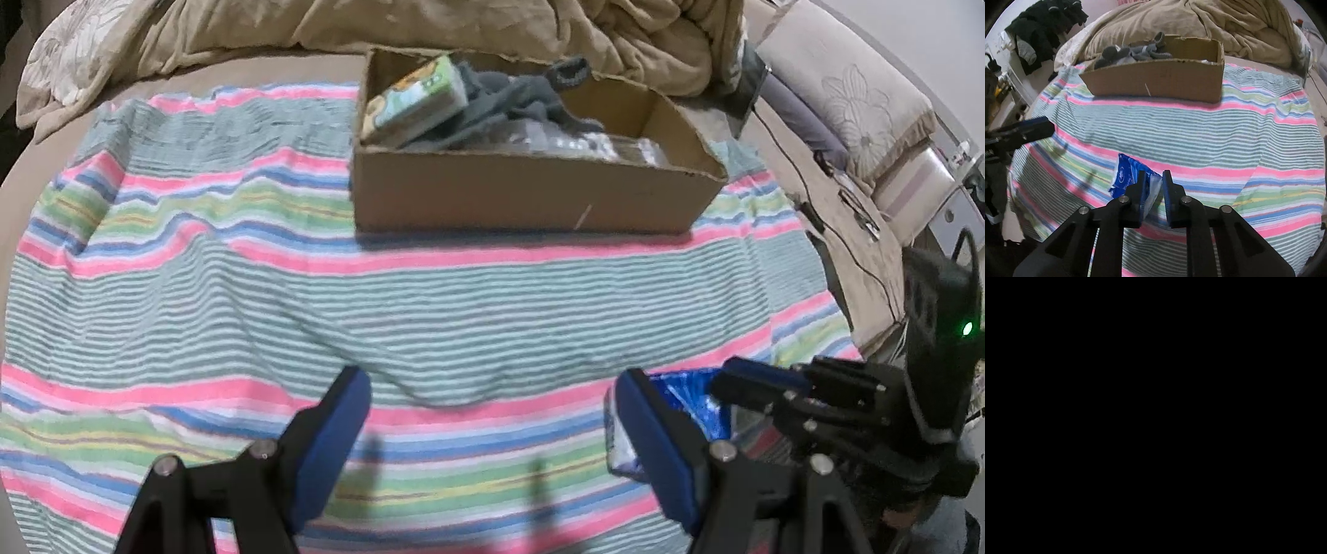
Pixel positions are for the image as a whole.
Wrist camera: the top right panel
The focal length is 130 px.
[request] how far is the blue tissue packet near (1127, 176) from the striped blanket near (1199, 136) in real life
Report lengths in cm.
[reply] Best guess: 9.8 centimetres.
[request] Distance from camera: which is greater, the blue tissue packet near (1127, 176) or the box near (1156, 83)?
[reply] The box is further away.
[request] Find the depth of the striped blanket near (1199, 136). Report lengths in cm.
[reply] Approximately 15.8 centimetres.
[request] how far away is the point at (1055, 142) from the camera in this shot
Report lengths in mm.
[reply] The point at (1055, 142) sits about 213 millimetres away.
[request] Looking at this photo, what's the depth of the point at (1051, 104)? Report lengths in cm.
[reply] Maybe 32.3 centimetres.
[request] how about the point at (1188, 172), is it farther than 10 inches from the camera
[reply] no
